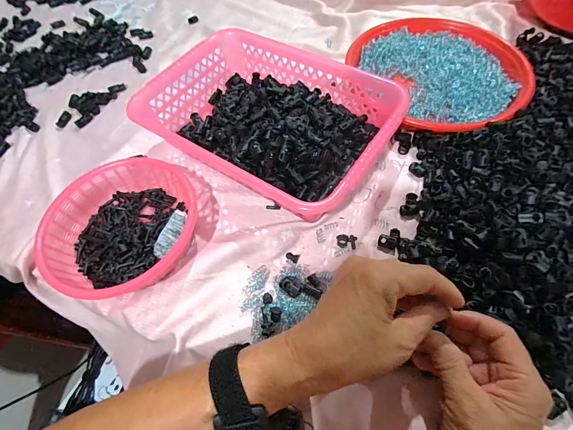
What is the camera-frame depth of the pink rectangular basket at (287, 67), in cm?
42.1
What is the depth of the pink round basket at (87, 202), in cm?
36.6
